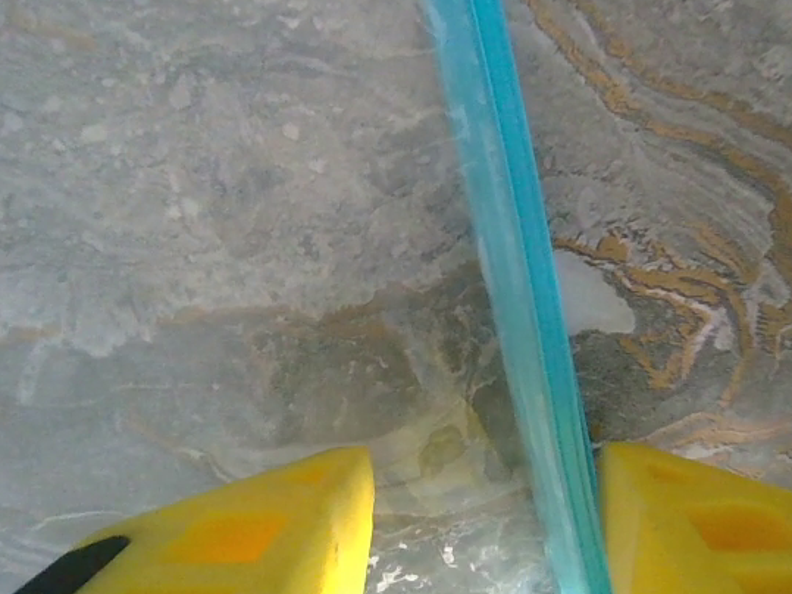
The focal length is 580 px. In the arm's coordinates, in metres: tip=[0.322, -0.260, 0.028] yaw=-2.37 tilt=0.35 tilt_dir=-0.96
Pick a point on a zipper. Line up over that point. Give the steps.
Zipper: at (504, 230)
Spot straight below the gripper: (479, 449)
Offset right in the image ≈ 0.004 m
Offset up in the image ≈ 0.039 m
Image right, in the arm's axes = (cos(yaw), sin(yaw)) = (cos(-2.37), sin(-2.37)) = (-0.717, -0.697)
Image up, in the arm's axes = (-sin(yaw), cos(yaw)) = (0.697, -0.717)
Move = offset right * image right + offset up * image up = 0.004 * (-0.717, -0.697) + 0.039 * (0.697, -0.717) = (0.024, -0.031) m
Goal = tip + move = (0.322, -0.260) + (0.024, -0.031) = (0.346, -0.291) m
Length of the move = sqrt(0.024^2 + (-0.031)^2) = 0.039 m
Already lined up (within 0.02 m)? 0.039 >= 0.02, so no
